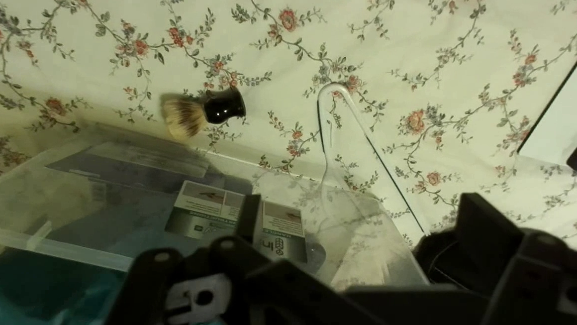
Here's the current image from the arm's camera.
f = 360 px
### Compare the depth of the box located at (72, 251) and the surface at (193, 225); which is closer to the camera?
The box located at (72, 251).

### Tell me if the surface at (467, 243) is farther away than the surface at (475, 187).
Nope.

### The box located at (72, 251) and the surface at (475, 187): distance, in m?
0.56 meters.

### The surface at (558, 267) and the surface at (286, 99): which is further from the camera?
The surface at (286, 99).

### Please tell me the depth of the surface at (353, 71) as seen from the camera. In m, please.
0.49 meters.

